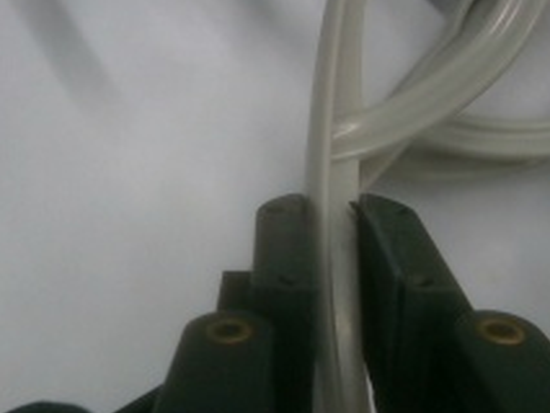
The picture puts point [9, 233] at a depth of 155 mm.
Checking point [218, 223] against point [543, 367], the one with less depth is point [543, 367].
In camera coordinates, point [256, 163] has a depth of 154 mm.
Measured in 3D, the distance from point [543, 362] to point [256, 163] is 103 mm.
Comparing how far point [543, 362] and point [76, 285] are from the camera, the nearer is point [543, 362].
The camera's distance to point [73, 14] comes out to 165 mm.
